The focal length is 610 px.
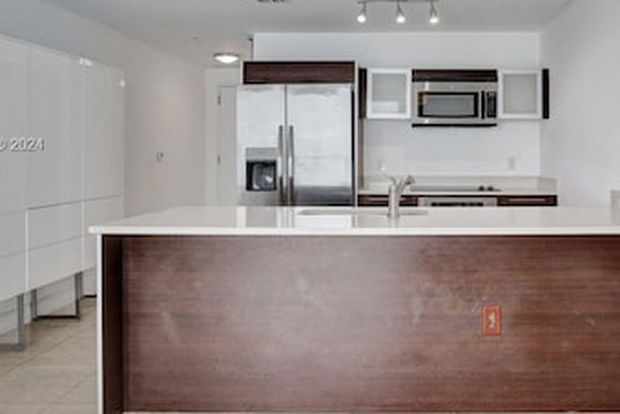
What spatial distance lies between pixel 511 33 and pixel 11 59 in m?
3.97

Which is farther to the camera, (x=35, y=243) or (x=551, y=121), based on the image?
(x=551, y=121)

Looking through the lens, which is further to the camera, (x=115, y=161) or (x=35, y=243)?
(x=115, y=161)

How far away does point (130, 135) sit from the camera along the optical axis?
20.0 feet

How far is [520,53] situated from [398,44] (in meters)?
1.14

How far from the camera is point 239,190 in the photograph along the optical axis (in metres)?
5.14

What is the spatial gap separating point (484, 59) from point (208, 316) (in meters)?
3.67

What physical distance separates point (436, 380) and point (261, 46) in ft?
12.4

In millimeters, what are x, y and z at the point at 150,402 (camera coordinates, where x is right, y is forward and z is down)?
(-714, 3074, 887)

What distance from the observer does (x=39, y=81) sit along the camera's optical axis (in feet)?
13.0

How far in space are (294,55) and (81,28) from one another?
1.76 meters

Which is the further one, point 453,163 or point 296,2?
point 453,163

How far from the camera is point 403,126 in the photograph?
562cm

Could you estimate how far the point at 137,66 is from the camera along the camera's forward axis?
6280 mm

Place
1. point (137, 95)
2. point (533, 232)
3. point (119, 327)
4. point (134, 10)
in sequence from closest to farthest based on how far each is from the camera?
1. point (533, 232)
2. point (119, 327)
3. point (134, 10)
4. point (137, 95)

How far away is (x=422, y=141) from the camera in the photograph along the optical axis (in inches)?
221

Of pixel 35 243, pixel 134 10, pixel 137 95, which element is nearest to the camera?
pixel 35 243

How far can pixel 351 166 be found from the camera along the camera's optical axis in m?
4.97

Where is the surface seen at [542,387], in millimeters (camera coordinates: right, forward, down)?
(1073, 2780, 829)

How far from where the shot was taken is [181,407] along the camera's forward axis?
10.00 feet

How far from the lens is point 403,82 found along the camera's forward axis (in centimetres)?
521

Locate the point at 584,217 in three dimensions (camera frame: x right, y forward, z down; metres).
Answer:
(1.33, 2.83, 0.06)

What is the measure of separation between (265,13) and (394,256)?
279 centimetres
